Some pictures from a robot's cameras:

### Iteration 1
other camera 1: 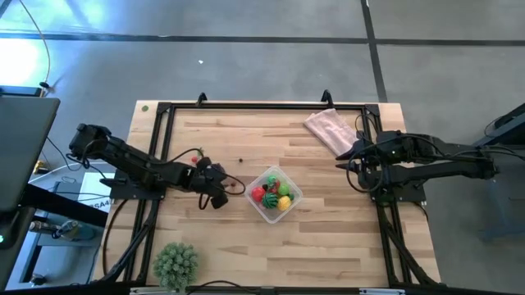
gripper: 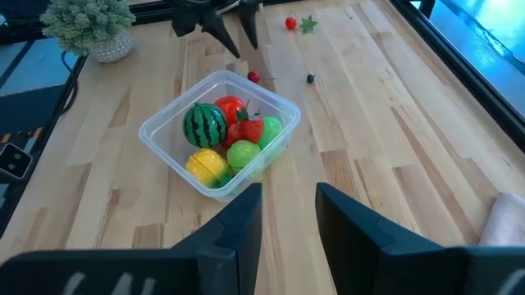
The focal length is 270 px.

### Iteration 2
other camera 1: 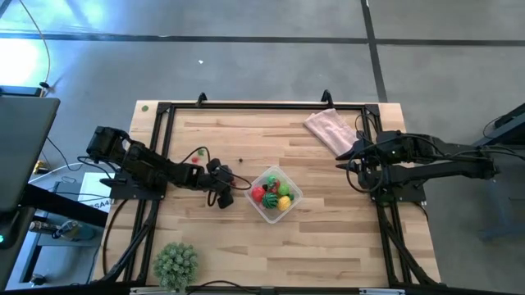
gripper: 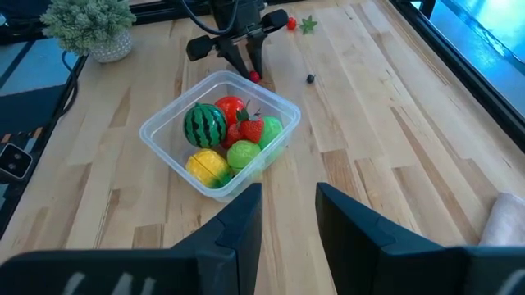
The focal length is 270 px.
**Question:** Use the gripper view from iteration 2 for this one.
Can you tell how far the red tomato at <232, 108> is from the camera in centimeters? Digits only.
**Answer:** 39.6


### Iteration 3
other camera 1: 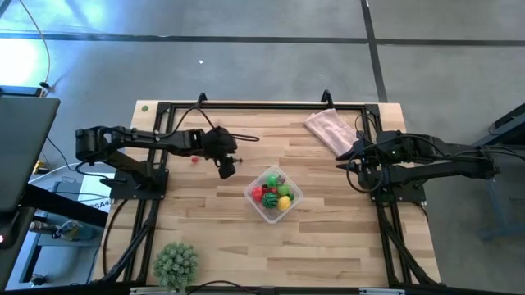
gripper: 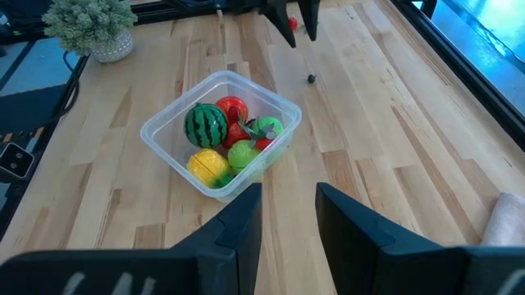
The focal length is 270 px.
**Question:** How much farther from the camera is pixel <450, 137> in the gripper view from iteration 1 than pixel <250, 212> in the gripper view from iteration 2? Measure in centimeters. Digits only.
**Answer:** 32.6

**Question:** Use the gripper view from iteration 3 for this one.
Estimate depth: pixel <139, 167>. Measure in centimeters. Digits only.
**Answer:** 41.8

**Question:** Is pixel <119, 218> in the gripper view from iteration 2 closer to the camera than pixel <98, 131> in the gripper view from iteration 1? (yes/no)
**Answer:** yes

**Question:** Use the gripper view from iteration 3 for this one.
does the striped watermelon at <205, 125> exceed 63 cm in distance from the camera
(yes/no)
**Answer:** no

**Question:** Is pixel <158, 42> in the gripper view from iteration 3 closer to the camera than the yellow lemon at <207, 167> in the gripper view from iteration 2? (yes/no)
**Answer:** no

